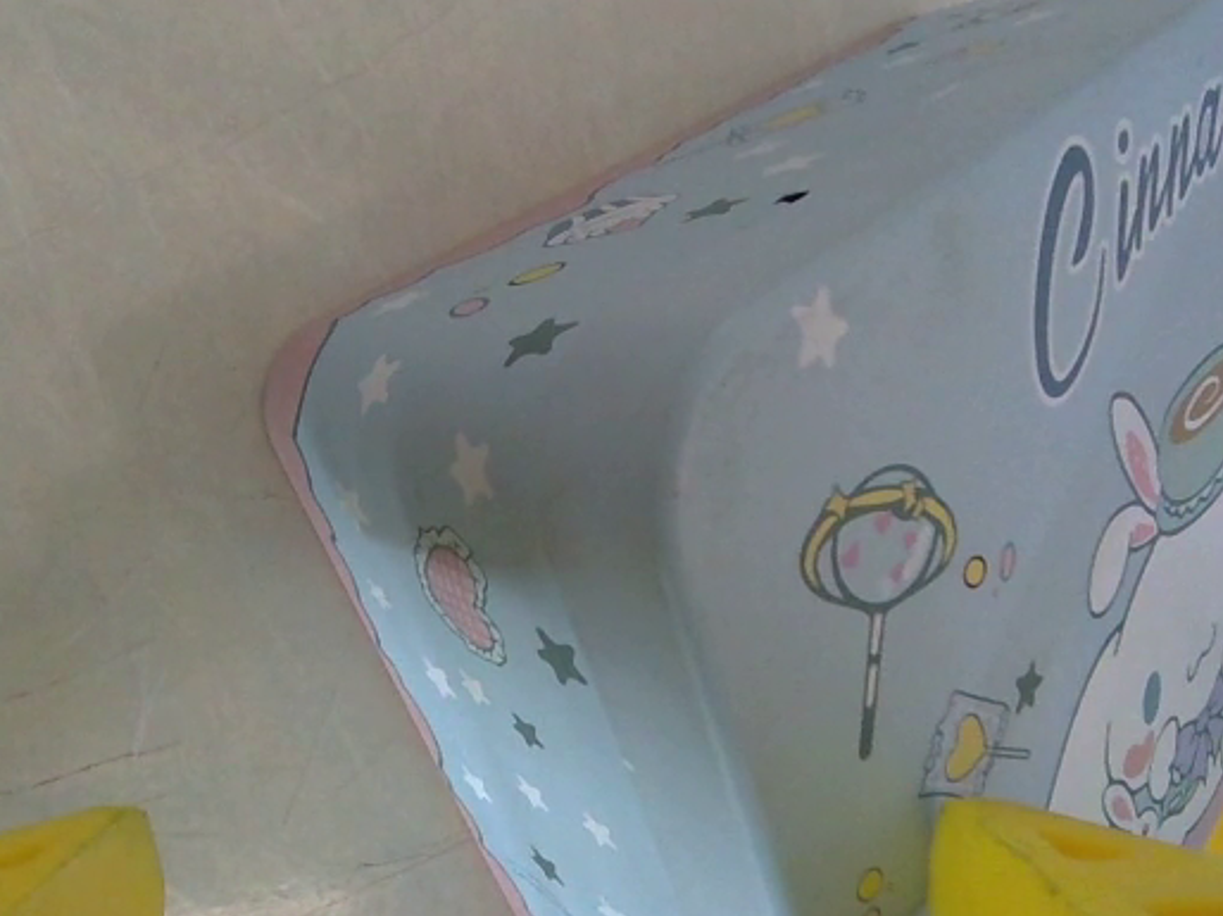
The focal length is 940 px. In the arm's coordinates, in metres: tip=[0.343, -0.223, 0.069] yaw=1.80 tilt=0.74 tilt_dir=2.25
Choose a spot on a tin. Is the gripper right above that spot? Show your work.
Tin: pixel (738, 524)
Going straight down, the gripper lands at: (306, 708)
Error right in the picture ≈ -0.003 m
Error up in the picture ≈ 0.037 m
Picture right, in the arm's axes = (cos(yaw), sin(yaw)) = (cos(1.80), sin(1.80)) = (-0.227, 0.974)
Picture up, in the arm's axes = (-sin(yaw), cos(yaw)) = (-0.974, -0.227)
Move = error right × picture right + error up × picture up = -0.003 × (-0.227, 0.974) + 0.037 × (-0.974, -0.227) = (-0.035, -0.011) m
New position = tip + move = (0.343, -0.223) + (-0.035, -0.011) = (0.308, -0.234) m
Length of the move = √((-0.035)² + (-0.011)²) = 0.037 m
Lined up (within 0.02 m)? 0.037 ≥ 0.02, so no
